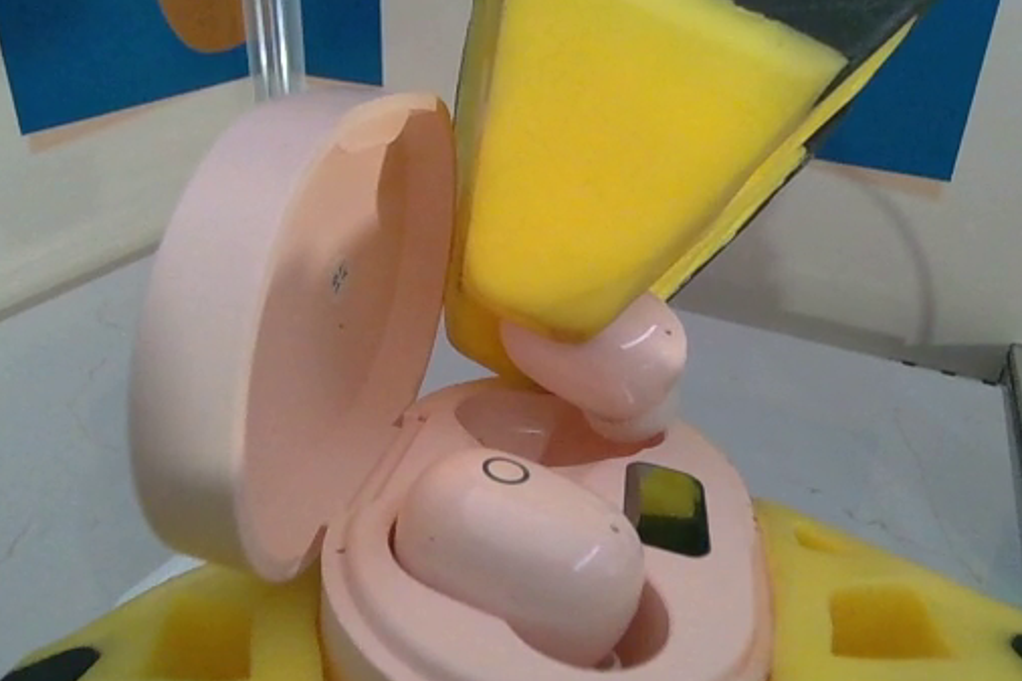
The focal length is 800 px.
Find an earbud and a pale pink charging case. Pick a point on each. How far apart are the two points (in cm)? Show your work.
Earbud: pixel (501, 534), depth: about 6.2 cm
Pale pink charging case: pixel (281, 435), depth: about 6.5 cm
Gap in the image plane: about 2.0 cm
Depth gap = 6.5 - 6.2 = 0.3 cm
Distance = sqrt(gap in the image plane^2 + depth gap^2) = sqrt(2.0^2 + 0.3^2) = 2.0 cm
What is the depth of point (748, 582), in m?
0.069
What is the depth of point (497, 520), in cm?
6.3
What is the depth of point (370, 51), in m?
0.799
